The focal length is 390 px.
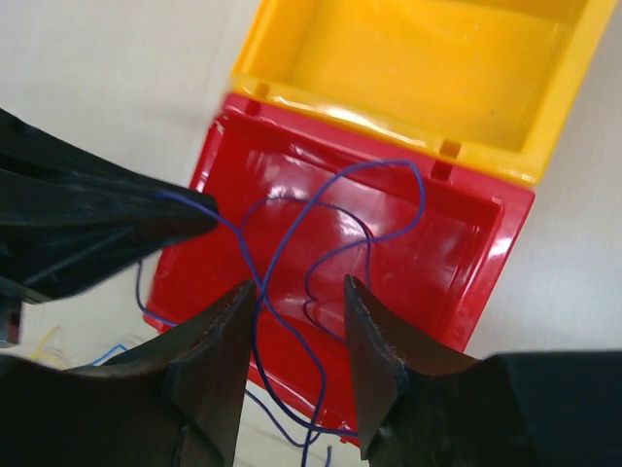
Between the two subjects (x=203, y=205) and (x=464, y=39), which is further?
(x=464, y=39)

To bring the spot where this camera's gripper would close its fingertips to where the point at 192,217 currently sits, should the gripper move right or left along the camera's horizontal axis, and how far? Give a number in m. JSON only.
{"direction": "left", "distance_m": 0.048}

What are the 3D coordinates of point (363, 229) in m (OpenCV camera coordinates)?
(0.031, -0.004, 0.234)

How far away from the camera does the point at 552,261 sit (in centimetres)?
20.3

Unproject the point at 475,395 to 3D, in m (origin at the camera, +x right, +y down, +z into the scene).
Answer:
(0.015, 0.015, 0.035)

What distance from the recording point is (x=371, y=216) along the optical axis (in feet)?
0.765

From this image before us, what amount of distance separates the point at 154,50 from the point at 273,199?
0.542 ft

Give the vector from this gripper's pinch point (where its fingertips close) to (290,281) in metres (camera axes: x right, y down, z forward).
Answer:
(-0.010, 0.010, 0.099)

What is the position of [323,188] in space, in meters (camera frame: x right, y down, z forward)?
(0.006, -0.030, 0.243)

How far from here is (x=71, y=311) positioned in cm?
30.9

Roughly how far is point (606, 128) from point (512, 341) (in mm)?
122

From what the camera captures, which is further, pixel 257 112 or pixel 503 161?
pixel 257 112

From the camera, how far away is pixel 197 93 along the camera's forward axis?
28.5cm

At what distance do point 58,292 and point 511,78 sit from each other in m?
0.251

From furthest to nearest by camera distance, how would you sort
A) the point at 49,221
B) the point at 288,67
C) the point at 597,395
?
the point at 288,67 > the point at 49,221 > the point at 597,395

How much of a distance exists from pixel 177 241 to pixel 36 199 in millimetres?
63

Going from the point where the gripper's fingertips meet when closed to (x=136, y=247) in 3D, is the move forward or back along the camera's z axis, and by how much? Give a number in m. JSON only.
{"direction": "forward", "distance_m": 0.024}

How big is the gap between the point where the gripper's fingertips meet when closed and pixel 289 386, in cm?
5.2

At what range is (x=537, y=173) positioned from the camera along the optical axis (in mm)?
139

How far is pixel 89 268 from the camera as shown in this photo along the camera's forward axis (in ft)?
0.545

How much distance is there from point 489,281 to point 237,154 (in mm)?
160

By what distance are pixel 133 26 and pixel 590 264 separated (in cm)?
36.2

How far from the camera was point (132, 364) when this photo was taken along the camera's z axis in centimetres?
6.7

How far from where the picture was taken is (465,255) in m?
0.213

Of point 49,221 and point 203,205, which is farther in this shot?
point 203,205

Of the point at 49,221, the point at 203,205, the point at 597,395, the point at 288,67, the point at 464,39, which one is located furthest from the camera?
the point at 288,67

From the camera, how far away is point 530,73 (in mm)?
209
